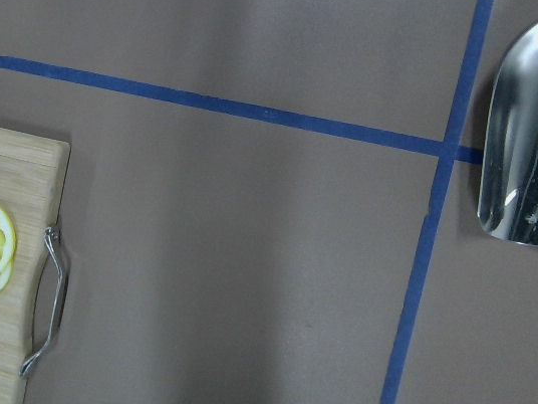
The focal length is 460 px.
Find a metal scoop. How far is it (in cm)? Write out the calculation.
Position in the image: (511, 212)
Opposite edges: (511, 45), (511, 240)
Size in pixels = 240 - 45 = 195 px
Real size ≈ 12.0 cm
Distance = focal length · real size / size in pixels = 460 · 12.0 / 195 = 28.3 cm
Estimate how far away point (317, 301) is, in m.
0.323
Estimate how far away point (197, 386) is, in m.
0.339
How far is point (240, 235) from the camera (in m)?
0.330
